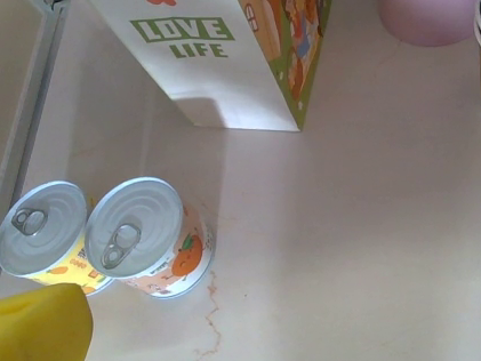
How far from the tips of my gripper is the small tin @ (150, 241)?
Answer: around 9.5 inches
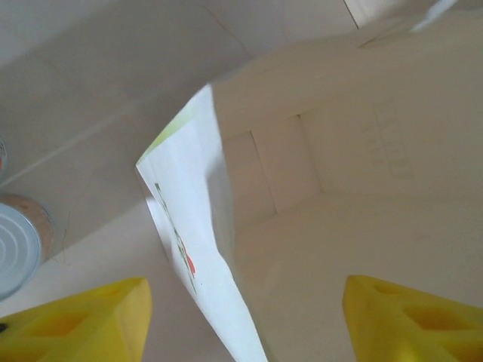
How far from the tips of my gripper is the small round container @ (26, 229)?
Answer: around 7.8 inches
